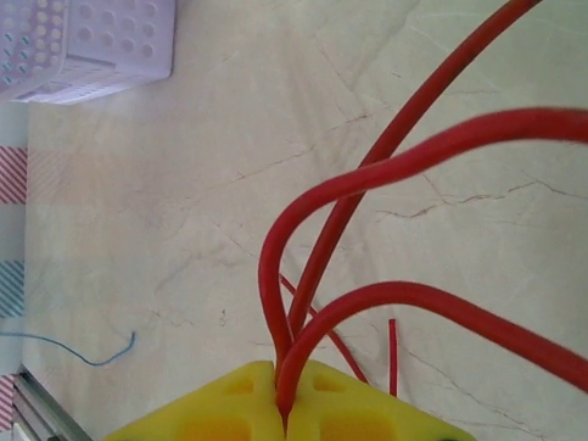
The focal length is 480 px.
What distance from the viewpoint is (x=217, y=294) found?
310mm

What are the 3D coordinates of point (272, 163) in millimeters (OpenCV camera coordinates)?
(-13, -32, 270)

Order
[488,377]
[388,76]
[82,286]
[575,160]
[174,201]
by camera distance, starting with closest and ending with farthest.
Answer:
[575,160], [488,377], [388,76], [174,201], [82,286]

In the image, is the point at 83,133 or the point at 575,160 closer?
the point at 575,160

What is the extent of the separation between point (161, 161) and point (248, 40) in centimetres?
12.9

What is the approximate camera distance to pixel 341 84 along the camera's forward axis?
0.23 meters

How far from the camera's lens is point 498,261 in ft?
0.58

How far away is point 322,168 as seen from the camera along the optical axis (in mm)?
242

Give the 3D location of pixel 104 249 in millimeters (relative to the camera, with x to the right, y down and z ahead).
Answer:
(-183, 27, 454)

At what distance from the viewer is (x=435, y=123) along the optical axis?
0.639 feet

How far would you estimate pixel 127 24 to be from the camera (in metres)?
0.32

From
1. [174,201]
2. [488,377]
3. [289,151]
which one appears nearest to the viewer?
[488,377]

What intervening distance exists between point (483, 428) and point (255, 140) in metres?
0.19

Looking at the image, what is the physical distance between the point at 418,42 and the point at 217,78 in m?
0.15

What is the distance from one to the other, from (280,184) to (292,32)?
83mm

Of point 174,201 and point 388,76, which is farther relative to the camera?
point 174,201

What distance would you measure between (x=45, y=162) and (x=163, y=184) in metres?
0.33

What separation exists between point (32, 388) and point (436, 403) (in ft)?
2.14

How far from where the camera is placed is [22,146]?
0.72m

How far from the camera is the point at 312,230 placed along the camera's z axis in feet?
0.81

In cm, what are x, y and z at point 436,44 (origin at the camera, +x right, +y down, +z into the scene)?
(5.8, -7.2, 19.4)

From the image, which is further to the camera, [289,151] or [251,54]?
[251,54]

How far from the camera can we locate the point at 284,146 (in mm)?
262
